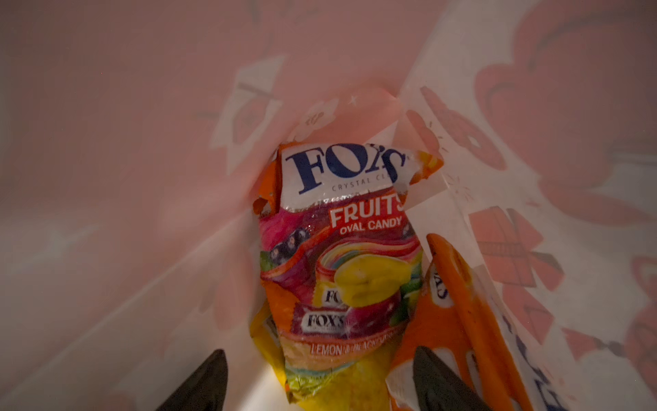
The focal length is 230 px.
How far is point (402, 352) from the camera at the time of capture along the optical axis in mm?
125

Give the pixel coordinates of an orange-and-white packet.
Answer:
(459, 309)

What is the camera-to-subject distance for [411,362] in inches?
4.63

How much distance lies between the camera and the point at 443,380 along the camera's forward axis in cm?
7.3

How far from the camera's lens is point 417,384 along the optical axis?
8.7 cm

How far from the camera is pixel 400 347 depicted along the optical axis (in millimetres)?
130

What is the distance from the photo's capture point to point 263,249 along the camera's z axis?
134 millimetres

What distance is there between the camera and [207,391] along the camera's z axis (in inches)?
2.96

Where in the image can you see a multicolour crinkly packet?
(341,266)
